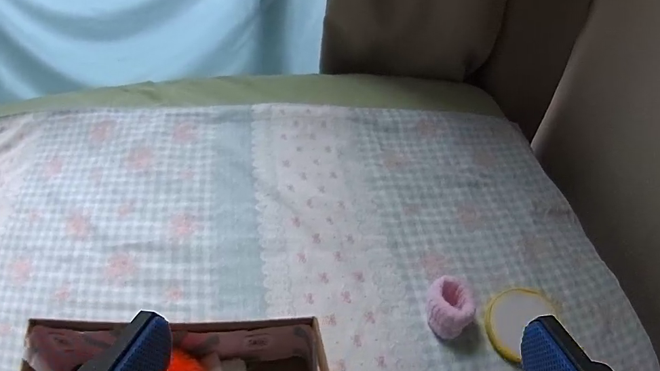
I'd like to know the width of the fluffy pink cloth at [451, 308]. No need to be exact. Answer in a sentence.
From the image, the width of the fluffy pink cloth at [451, 308] is estimated at 6cm.
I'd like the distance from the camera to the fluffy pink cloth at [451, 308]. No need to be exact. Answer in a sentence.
The camera is separated from the fluffy pink cloth at [451, 308] by 47cm.
